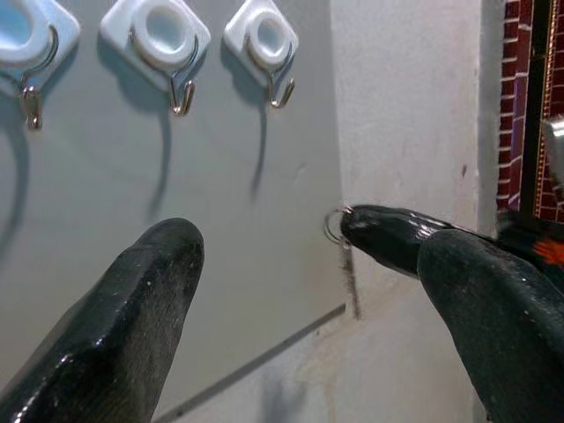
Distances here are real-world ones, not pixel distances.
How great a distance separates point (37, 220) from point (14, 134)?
33 mm

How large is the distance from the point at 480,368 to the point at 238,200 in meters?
0.146

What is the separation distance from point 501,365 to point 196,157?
0.150 metres

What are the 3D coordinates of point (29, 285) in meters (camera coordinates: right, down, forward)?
(-0.098, 0.029, 0.137)

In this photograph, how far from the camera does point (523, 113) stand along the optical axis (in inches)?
16.69

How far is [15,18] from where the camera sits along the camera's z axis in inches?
4.89

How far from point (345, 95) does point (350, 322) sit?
0.172 metres

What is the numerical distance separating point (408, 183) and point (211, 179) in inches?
8.00

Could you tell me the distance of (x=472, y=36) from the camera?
0.389 metres

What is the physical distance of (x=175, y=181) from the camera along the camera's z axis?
172 millimetres

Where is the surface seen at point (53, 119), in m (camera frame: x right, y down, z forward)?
(-0.089, -0.035, 0.138)

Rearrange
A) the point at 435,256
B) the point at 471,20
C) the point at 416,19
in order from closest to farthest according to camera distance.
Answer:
1. the point at 435,256
2. the point at 416,19
3. the point at 471,20

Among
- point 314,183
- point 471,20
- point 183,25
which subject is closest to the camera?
point 183,25

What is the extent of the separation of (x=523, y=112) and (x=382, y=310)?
305mm

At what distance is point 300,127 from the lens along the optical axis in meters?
0.225

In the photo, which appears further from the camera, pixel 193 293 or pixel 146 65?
pixel 146 65

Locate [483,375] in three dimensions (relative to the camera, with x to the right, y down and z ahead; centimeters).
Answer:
(4.1, 3.4, 7.4)

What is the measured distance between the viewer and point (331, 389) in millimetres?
281

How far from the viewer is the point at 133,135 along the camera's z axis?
15.7cm

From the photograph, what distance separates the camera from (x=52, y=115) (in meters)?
0.138

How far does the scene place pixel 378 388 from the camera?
0.329 m

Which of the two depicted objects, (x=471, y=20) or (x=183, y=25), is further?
(x=471, y=20)
